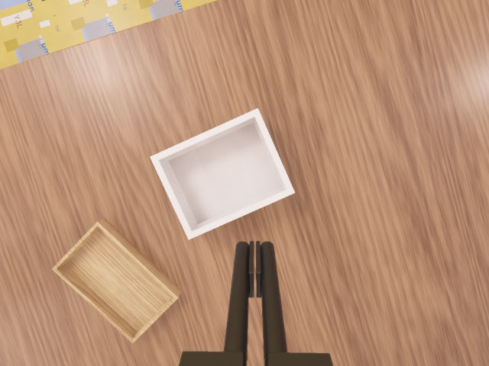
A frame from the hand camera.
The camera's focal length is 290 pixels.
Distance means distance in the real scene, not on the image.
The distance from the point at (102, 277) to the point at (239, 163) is 7.3 inches.
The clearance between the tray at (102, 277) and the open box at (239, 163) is 2.2 inches.
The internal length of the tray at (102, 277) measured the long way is 4.1 inches.
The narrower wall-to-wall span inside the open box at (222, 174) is 2.8 inches.
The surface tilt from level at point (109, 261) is 0 degrees.
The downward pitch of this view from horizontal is 86 degrees.
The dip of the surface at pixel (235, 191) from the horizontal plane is 0 degrees.
